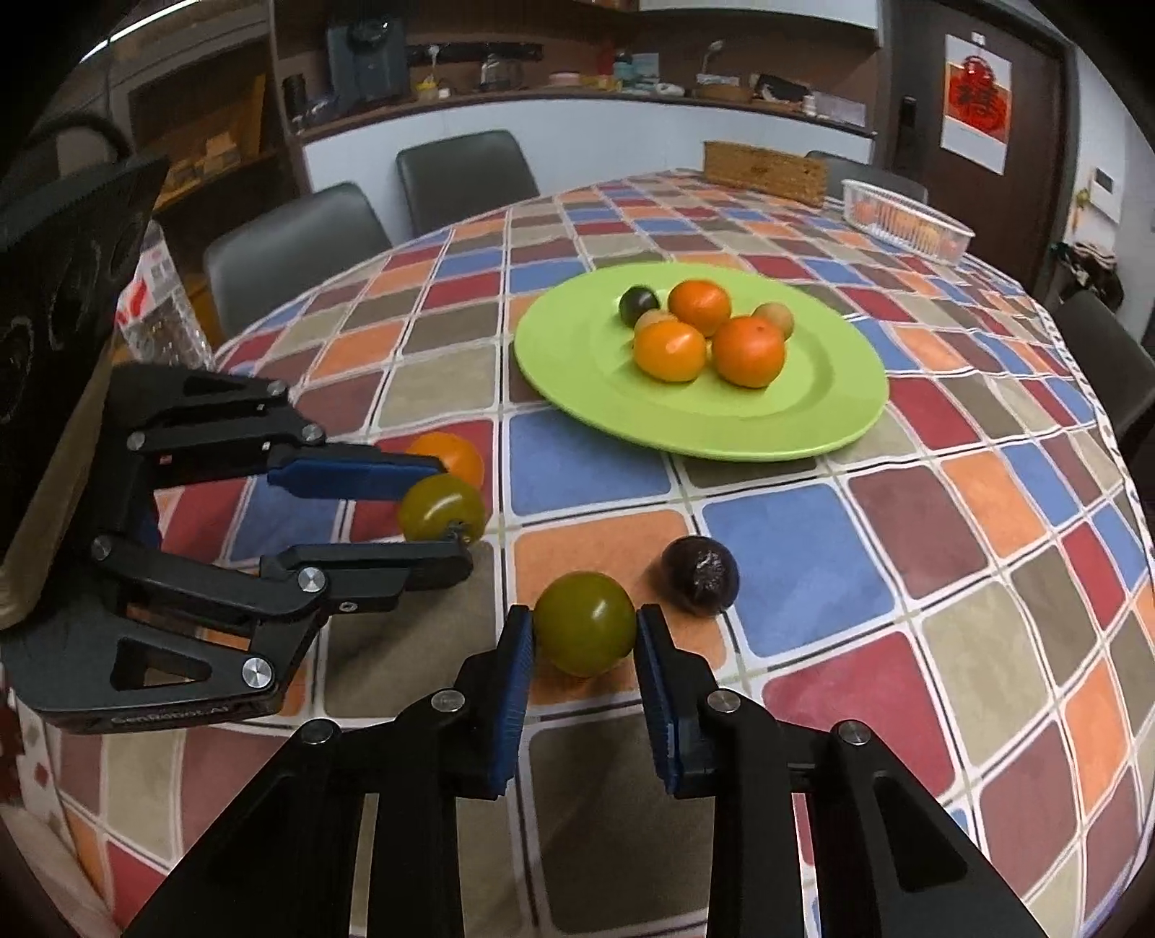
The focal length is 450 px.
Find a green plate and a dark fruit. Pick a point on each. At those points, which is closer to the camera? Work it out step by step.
Green plate: pixel (571, 343), depth ≈ 24.4 cm
Dark fruit: pixel (699, 571), depth ≈ 13.4 cm
Comparison: 13.4 < 24.4
Answer: dark fruit
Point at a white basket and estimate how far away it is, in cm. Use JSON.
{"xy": [896, 219], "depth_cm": 48.2}
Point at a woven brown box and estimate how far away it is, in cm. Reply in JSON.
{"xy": [731, 164], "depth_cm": 66.4}
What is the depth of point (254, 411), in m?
0.115
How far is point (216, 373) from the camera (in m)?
0.109
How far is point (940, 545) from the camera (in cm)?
15.4
